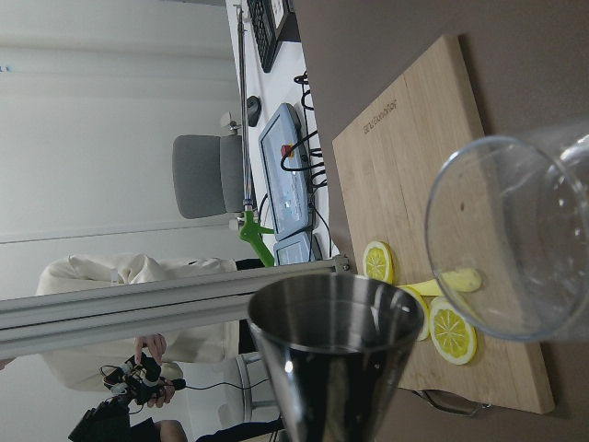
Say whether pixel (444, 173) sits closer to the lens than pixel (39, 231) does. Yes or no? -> Yes
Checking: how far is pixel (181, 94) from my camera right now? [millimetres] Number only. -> 2569
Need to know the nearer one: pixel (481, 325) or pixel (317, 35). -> pixel (481, 325)
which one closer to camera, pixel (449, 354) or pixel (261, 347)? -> pixel (261, 347)
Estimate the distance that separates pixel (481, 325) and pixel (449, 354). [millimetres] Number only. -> 294
